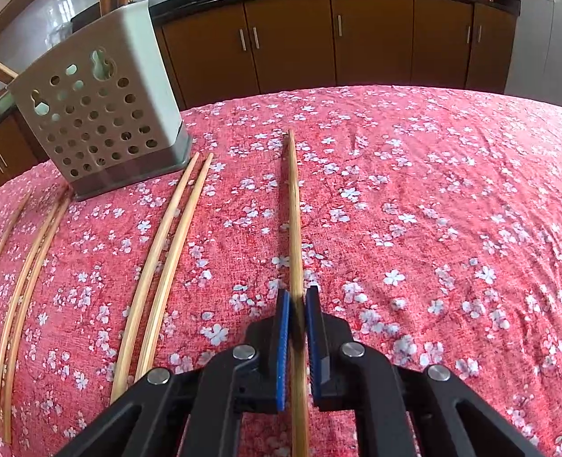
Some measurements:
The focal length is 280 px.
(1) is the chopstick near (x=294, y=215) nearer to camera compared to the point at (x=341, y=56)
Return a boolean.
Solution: true
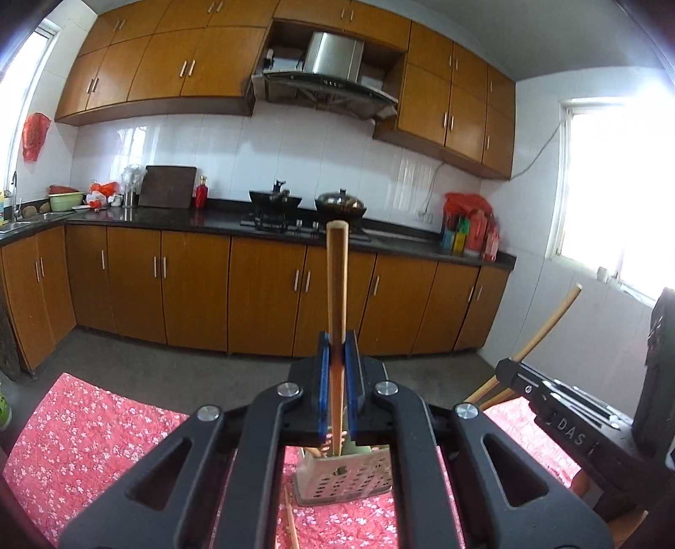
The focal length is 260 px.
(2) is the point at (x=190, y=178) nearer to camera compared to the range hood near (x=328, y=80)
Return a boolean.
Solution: false
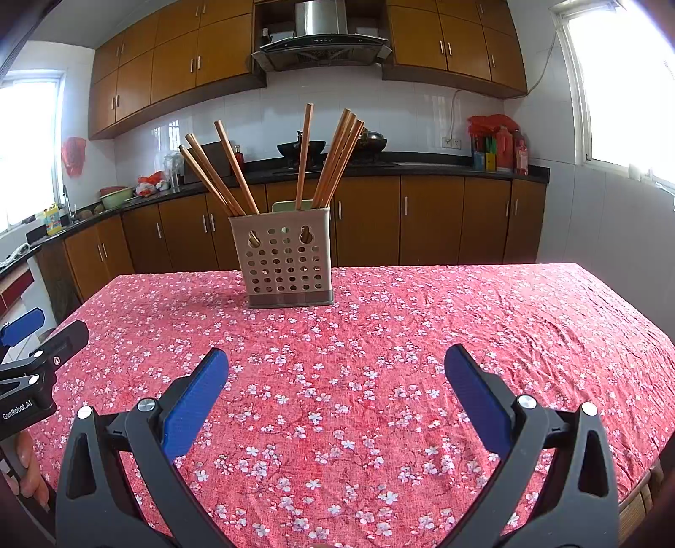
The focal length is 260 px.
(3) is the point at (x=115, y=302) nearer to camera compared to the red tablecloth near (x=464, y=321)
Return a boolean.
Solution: false
